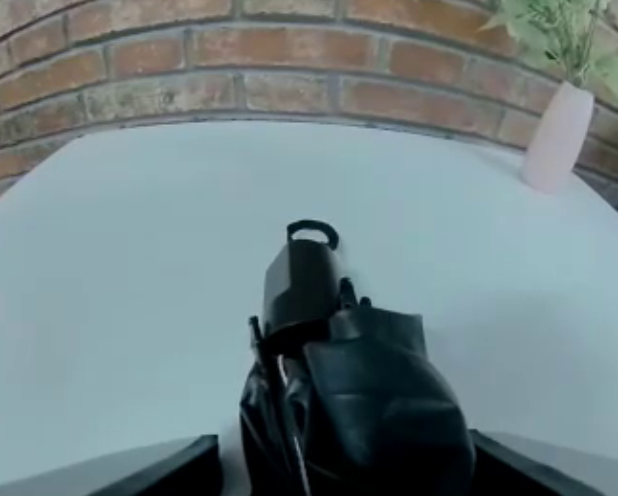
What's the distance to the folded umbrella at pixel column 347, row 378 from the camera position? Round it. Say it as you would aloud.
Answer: Eight centimetres
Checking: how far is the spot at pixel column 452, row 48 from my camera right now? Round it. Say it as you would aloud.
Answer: Thirty-one centimetres
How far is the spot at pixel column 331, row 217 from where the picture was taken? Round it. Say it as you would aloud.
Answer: Twenty-two centimetres
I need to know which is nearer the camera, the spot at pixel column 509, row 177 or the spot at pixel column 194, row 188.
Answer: The spot at pixel column 194, row 188
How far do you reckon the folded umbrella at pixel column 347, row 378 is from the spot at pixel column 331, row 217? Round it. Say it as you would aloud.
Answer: Sixteen centimetres
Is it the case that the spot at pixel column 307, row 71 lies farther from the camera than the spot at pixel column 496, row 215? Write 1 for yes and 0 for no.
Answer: 1
